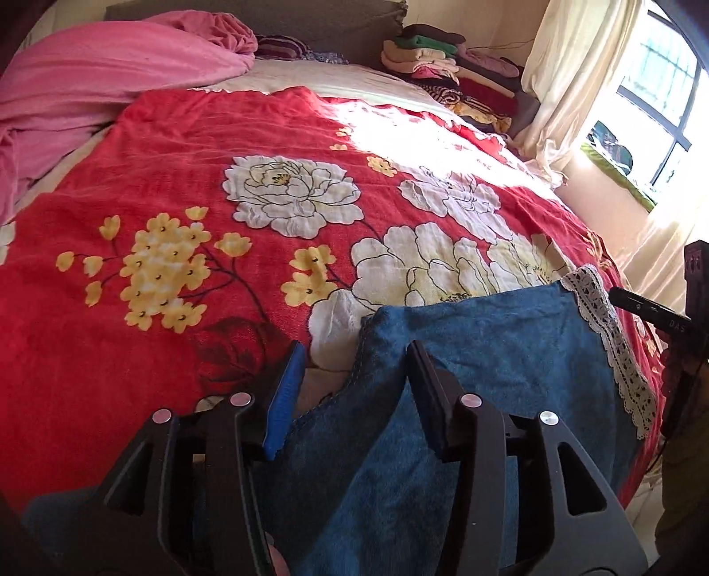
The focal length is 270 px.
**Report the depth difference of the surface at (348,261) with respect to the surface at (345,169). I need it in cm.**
-6.4

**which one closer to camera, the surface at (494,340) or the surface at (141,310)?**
surface at (141,310)

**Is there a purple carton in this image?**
no

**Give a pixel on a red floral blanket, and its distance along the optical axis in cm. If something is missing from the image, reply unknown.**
(177,177), 17.3 cm

